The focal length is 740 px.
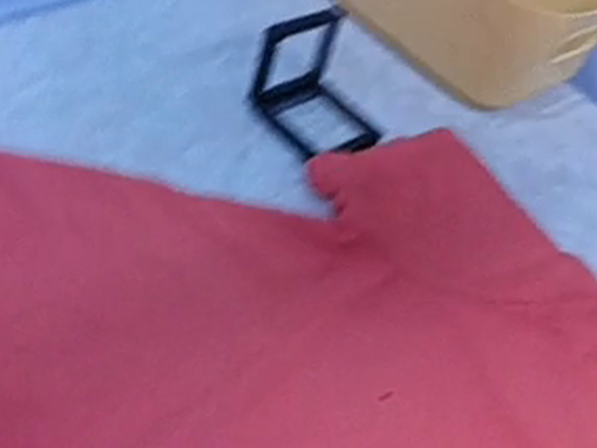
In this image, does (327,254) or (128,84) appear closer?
(327,254)

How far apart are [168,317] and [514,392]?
206 mm

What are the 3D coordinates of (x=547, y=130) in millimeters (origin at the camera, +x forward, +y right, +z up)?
(631, 222, 82)

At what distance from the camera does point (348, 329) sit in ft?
1.40

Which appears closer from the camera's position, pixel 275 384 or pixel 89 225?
pixel 275 384

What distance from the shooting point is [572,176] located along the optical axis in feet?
1.95

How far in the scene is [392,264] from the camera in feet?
1.53

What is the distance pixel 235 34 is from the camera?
24.07 inches

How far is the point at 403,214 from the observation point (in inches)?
19.82

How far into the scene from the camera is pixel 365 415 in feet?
1.28

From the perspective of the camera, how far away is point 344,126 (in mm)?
561

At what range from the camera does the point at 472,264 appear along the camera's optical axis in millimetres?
486

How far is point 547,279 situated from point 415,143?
146mm

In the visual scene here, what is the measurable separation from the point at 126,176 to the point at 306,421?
7.78 inches

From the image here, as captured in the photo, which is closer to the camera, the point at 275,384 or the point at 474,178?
the point at 275,384

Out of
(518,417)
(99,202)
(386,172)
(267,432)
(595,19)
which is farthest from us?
(595,19)

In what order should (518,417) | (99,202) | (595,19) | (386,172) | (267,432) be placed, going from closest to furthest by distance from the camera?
(267,432)
(518,417)
(99,202)
(386,172)
(595,19)

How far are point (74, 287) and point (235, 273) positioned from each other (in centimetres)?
9.5

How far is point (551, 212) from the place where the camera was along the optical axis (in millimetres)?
554

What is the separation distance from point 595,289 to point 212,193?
0.909 ft

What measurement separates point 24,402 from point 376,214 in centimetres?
25.9

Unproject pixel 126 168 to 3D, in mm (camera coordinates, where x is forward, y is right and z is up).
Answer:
(473, -112, 36)

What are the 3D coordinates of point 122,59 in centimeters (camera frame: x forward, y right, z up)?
(55.1, -13.6, 12.7)
